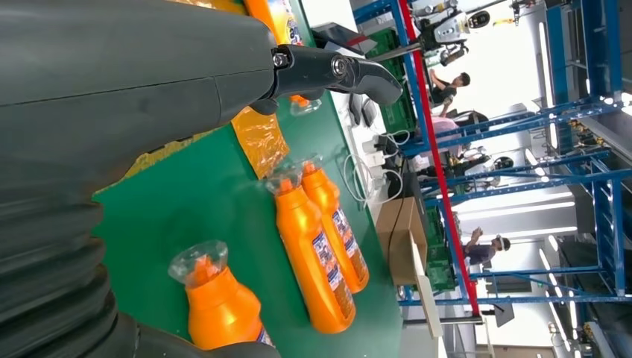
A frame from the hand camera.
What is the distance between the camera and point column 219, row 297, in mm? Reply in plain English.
About 332 millimeters from the camera.
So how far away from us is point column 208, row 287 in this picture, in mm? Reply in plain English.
I'd say 326 millimeters.
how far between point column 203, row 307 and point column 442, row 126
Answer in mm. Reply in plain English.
Just about 2501 millimeters.
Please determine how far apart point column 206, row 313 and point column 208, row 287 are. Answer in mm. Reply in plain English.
~27 millimeters
